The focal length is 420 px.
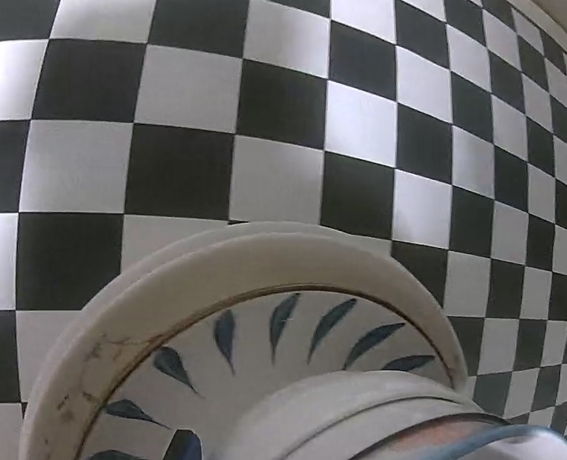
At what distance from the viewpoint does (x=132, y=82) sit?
0.162m

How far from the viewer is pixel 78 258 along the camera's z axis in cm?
15.1

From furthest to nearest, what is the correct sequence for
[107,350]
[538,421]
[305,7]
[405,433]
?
[538,421] → [305,7] → [107,350] → [405,433]

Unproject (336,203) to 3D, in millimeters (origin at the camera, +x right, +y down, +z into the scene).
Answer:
(26, -13, 200)

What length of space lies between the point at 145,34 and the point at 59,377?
145 mm

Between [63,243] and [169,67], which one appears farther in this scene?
[169,67]

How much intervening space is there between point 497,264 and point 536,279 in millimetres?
55

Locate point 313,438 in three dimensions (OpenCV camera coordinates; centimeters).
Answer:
(0.7, 4.9, 8.8)

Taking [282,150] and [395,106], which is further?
[395,106]

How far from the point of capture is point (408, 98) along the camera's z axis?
0.729 ft

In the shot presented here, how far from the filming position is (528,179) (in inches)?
10.66

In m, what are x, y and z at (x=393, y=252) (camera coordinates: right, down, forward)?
(0.058, 0.011, 0.213)

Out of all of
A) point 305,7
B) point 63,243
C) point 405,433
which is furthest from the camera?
point 305,7

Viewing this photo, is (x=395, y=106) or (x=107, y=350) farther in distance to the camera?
(x=395, y=106)

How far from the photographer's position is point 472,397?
240 millimetres

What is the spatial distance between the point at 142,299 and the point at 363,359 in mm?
99

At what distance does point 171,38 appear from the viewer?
170mm

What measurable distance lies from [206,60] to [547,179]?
265 mm

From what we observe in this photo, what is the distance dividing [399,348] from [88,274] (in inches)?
5.20

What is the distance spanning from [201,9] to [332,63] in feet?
0.230

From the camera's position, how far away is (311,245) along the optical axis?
14.3cm

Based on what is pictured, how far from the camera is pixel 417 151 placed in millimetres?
223

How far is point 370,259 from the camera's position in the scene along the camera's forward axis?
15.3cm
